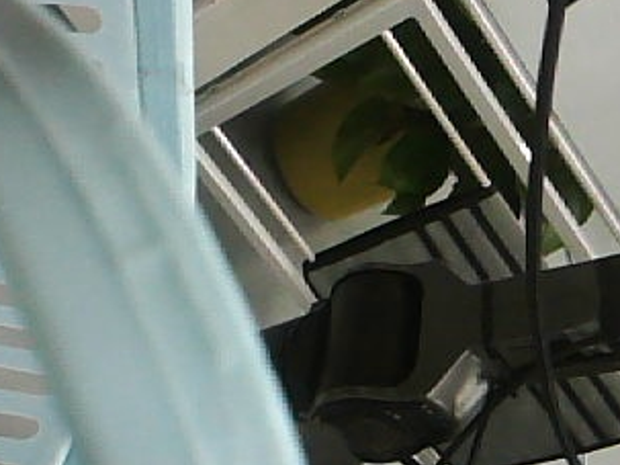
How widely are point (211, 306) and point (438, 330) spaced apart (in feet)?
1.466

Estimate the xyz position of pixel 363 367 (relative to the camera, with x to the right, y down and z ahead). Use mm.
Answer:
(27, 68, 510)

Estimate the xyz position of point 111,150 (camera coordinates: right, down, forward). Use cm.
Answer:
(-1.5, -0.6, 7.6)

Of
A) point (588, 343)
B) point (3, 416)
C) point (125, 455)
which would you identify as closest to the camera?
point (125, 455)

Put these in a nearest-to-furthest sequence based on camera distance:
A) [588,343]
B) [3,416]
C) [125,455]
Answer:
[125,455]
[3,416]
[588,343]

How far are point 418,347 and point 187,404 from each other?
0.450 meters

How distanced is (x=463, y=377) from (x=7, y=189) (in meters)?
0.447

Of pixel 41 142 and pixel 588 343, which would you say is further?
pixel 588 343

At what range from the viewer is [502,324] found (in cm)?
49.8

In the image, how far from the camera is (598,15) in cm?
100.7

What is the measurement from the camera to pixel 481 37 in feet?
3.473

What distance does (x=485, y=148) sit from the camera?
1197mm

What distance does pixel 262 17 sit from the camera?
144.9 cm

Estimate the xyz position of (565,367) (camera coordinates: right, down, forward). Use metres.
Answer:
(0.125, 0.066, 0.503)

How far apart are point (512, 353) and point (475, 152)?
2.379 feet

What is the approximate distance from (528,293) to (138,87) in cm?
25.7

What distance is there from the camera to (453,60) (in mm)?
1063

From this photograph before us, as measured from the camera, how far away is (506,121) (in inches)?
42.73

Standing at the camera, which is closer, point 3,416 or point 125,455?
point 125,455

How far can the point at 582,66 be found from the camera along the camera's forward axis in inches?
40.70

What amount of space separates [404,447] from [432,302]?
3.00 inches

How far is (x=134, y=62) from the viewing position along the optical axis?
301 mm
